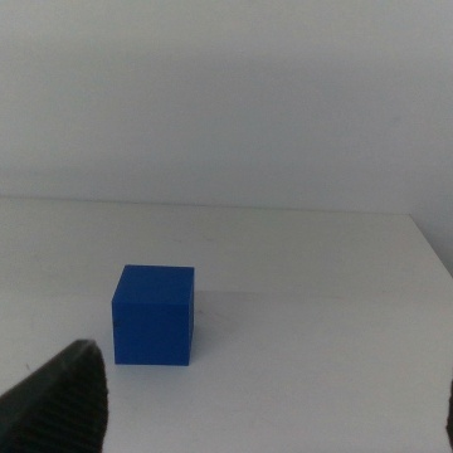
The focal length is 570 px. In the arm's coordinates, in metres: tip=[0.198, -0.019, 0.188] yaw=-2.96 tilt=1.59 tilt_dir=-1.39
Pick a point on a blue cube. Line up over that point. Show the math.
Blue cube: at (154, 316)
Where the gripper would land: below the image
Offset right in the image ≈ -0.068 m
Offset up in the image ≈ 0.231 m
Image right, in the arm's axes = (cos(yaw), sin(yaw)) = (cos(-2.96), sin(-2.96)) = (-0.984, -0.181)
Image up, in the arm's axes = (-sin(yaw), cos(yaw)) = (0.181, -0.984)
Move = offset right × image right + offset up × image up = -0.068 × (-0.984, -0.181) + 0.231 × (0.181, -0.984) = (0.109, -0.215) m
Target = tip + move = (0.198, -0.019) + (0.109, -0.215) = (0.307, -0.234) m
Distance to move = √(0.109² + (-0.215)²) = 0.241 m
Lined up already (within 0.02 m)? 0.241 ≥ 0.02, so no
